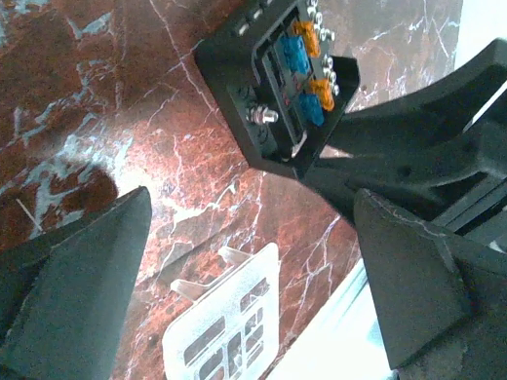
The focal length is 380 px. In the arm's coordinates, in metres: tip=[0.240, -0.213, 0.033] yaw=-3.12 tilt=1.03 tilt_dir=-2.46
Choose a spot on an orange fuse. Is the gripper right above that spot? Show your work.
Orange fuse: at (303, 28)
Going straight down, the gripper lands at: (172, 171)
Error right in the picture ≈ 0.060 m
Error up in the picture ≈ 0.060 m
Picture right, in the arm's axes = (cos(yaw), sin(yaw)) = (cos(-3.12), sin(-3.12)) = (-1.000, -0.022)
Picture up, in the arm's axes = (-sin(yaw), cos(yaw)) = (0.022, -1.000)
Move = error right × picture right + error up × picture up = 0.060 × (-1.000, -0.022) + 0.060 × (0.022, -1.000) = (-0.059, -0.061) m
New position = tip + move = (0.240, -0.213) + (-0.059, -0.061) = (0.181, -0.274) m
Length of the move = √((-0.059)² + (-0.061)²) = 0.085 m
Lined up (within 0.02 m)? 0.085 ≥ 0.02, so no
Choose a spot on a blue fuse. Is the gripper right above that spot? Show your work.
Blue fuse: at (309, 101)
Going straight down, the gripper lands at: (172, 171)
Error right in the picture ≈ 0.073 m
Error up in the picture ≈ 0.022 m
Picture right, in the arm's axes = (cos(yaw), sin(yaw)) = (cos(-3.12), sin(-3.12)) = (-1.000, -0.022)
Picture up, in the arm's axes = (-sin(yaw), cos(yaw)) = (0.022, -1.000)
Move = error right × picture right + error up × picture up = 0.073 × (-1.000, -0.022) + 0.022 × (0.022, -1.000) = (-0.073, -0.024) m
New position = tip + move = (0.240, -0.213) + (-0.073, -0.024) = (0.167, -0.237) m
Length of the move = √((-0.073)² + (-0.024)²) = 0.077 m
Lined up (within 0.02 m)? 0.077 ≥ 0.02, so no
